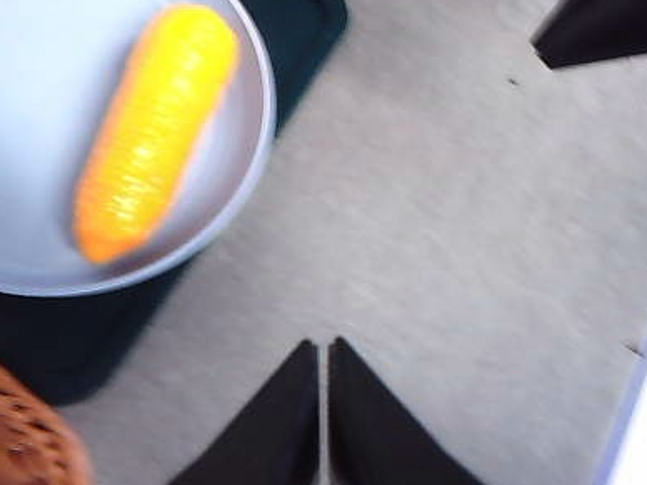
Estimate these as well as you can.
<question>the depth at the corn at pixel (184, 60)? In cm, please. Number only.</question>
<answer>36.6</answer>
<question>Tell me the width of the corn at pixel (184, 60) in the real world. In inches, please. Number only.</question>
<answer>1.7</answer>
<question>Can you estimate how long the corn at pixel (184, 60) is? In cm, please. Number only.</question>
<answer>13.5</answer>
